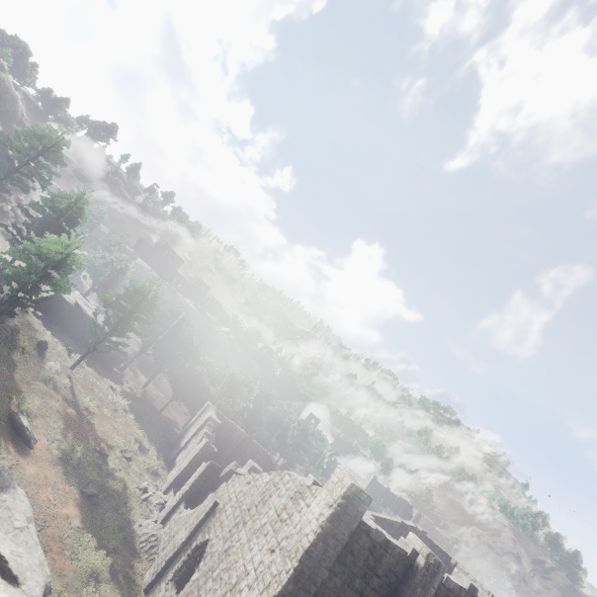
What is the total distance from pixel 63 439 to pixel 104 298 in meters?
12.4

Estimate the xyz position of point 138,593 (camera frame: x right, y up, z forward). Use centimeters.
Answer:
(-902, -1667, 1774)

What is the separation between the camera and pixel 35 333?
28.4 m

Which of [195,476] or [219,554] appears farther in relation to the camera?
[195,476]

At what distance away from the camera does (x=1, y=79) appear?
45.1 metres

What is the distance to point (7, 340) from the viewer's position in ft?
79.2

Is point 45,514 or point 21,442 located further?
point 21,442

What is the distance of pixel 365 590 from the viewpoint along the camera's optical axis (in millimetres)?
12710

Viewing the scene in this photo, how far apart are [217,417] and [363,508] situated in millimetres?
30315

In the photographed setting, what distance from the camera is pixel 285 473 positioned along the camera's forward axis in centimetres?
1674

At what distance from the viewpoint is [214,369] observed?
50.5 metres

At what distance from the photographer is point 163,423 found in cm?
4270

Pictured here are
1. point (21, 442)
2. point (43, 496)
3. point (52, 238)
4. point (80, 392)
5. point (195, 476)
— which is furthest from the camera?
point (80, 392)

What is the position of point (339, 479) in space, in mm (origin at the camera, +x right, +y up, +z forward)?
(1673, -7466, 12933)

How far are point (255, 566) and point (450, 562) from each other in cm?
2080

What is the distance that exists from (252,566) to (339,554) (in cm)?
408

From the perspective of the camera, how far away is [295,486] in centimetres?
1533

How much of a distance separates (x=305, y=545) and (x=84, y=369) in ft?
101

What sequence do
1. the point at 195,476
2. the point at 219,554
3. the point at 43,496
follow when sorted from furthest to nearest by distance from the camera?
1. the point at 195,476
2. the point at 43,496
3. the point at 219,554

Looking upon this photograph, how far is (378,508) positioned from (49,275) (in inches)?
2877

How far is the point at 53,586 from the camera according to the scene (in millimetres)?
14224

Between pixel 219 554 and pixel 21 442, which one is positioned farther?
pixel 21 442

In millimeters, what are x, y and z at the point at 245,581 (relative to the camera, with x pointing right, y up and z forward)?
(-2254, -12019, 13322)
